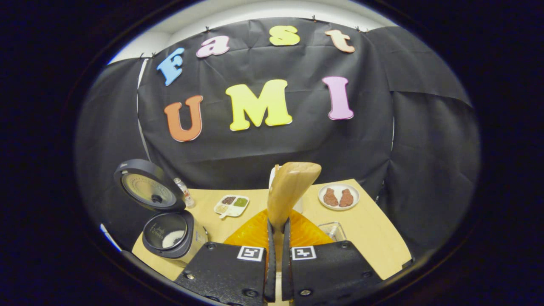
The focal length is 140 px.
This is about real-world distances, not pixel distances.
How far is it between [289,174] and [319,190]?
65.5cm

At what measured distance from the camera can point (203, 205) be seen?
0.618m

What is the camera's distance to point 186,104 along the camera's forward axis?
665mm

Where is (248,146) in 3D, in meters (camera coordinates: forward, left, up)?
(0.789, 0.149, 0.064)

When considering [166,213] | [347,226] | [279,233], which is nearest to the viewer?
[279,233]

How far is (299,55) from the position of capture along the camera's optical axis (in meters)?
0.613

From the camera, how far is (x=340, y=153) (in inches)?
31.22

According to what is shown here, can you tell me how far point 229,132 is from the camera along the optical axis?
0.763 m

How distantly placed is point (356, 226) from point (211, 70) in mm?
1194

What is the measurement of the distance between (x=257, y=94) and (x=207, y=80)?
0.356 metres

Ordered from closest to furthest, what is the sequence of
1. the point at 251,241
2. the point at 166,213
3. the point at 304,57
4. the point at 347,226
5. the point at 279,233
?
the point at 251,241 → the point at 279,233 → the point at 166,213 → the point at 347,226 → the point at 304,57

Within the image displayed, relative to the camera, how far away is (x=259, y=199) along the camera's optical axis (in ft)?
2.161

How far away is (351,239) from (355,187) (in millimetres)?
368

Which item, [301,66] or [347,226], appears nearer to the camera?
[347,226]

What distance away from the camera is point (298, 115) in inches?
29.02

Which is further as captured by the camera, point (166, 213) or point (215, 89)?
point (215, 89)

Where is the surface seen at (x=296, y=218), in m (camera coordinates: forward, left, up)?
(0.115, -0.021, -0.066)

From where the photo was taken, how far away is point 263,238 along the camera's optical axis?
0.084 meters

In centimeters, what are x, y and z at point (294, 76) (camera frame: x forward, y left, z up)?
(66.6, -12.1, 53.4)

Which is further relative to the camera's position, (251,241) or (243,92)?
(243,92)

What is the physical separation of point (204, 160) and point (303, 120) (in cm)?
67.4

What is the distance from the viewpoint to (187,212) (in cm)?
34.3

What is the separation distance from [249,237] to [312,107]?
777 mm
